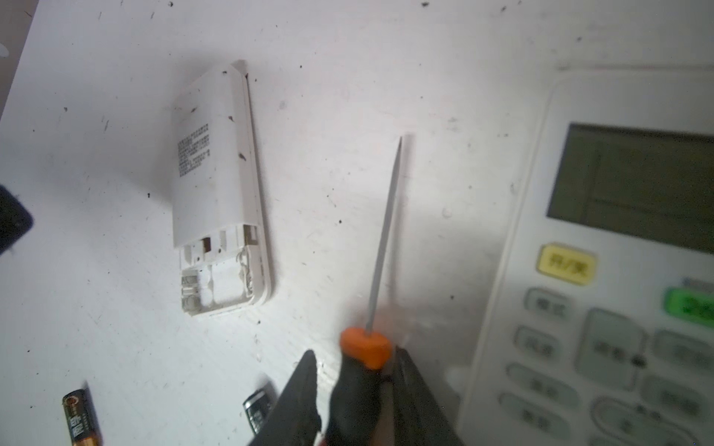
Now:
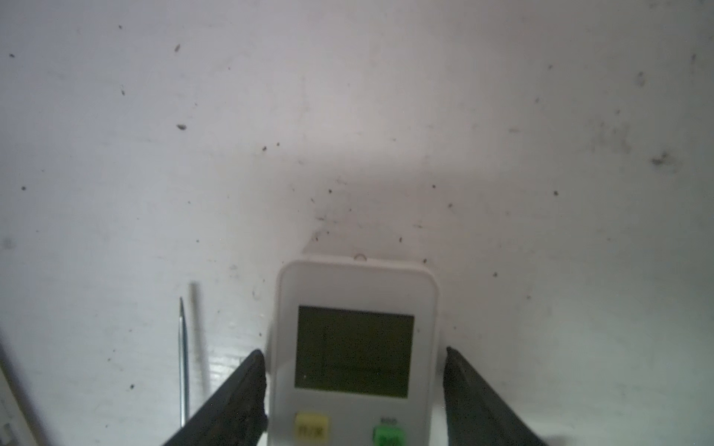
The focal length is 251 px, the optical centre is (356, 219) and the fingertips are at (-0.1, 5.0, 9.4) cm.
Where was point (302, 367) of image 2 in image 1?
[560, 195]
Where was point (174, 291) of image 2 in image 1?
[392, 141]
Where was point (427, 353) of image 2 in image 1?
out of view
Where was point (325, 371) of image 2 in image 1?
[592, 207]
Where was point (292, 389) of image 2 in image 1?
[542, 218]
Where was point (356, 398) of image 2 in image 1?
[642, 244]
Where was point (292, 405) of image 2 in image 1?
[541, 236]
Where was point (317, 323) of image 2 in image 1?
[588, 149]
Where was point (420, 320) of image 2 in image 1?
out of view
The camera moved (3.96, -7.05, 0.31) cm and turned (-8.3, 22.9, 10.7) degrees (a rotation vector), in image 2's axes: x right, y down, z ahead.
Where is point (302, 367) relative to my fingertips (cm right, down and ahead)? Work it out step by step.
Match in image 1: (560, 195)
Lens distortion: small
Without the rotation = (560, 195) rotated by (8.3, -22.9, -10.7) degrees = (423, 142)
Parallax in y = 142 − 367 = -225 px
Pixels from centre = 142 − 219 = -77 px
Depth = (focal length × move down − pixels from centre × move ahead) / parallax = (251 × (-7.05) − (-77) × 0.31) / (-225) = (-1769.55 − (-23.87)) / (-225) = -1745.68 / (-225) = 7.8 cm
Right of the camera ≈ -1.7 cm
Down from the camera ≈ 4.3 cm
Offset = (right, down, depth) − fingertips = (-1.7, 4.3, 7.8) − (-0.1, 5.0, 9.4) = (-1.6, -0.7, -1.6) cm
Would closing now pinch that exact spot? maybe
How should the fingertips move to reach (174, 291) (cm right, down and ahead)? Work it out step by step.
Match in image 1: (392, 141)
Lens distortion: small
Without the rotation = (392, 141) rotated by (8.3, -22.9, -10.7) degrees = (269, 99)
Parallax in y = 99 − 291 = -192 px
Pixels from centre = 99 − 219 = -120 px
Depth = (focal length × move down − pixels from centre × move ahead) / parallax = (251 × (-7.05) − (-120) × 0.31) / (-192) = (-1769.55 − (-37.2)) / (-192) = -1732.35 / (-192) = 9.0 cm
Right of the camera ≈ -6.5 cm
Down from the camera ≈ 2.4 cm
Offset = (right, down, depth) − fingertips = (-6.5, 2.4, 9.0) − (-0.1, 5.0, 9.4) = (-6.4, -2.6, -0.4) cm
Would closing now pinch that exact spot? no
